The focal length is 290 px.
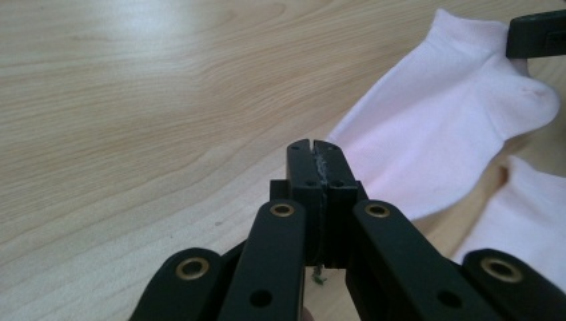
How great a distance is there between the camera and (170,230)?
121mm

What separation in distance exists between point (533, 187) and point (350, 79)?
0.433ft

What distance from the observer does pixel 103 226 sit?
0.115 m

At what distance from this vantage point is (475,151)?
0.178 metres

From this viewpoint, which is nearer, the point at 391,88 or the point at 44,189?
the point at 44,189

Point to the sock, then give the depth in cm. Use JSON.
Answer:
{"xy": [441, 121], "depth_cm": 18.5}

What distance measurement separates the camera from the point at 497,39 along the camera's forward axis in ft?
0.602

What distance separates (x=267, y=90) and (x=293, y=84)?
0.018 meters

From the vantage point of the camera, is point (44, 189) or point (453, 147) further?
point (453, 147)

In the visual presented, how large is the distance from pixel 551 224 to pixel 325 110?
147mm

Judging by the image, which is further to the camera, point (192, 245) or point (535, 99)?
point (535, 99)

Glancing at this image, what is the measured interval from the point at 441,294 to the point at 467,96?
0.558 ft

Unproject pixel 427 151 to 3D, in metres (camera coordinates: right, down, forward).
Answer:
(0.085, -0.005, 0.170)

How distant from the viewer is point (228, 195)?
0.441 ft

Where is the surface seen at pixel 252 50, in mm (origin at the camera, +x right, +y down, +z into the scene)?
(-19, -71, 186)

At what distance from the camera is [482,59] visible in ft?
0.593

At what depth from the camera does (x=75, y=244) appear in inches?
4.34

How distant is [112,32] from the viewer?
16.6 cm
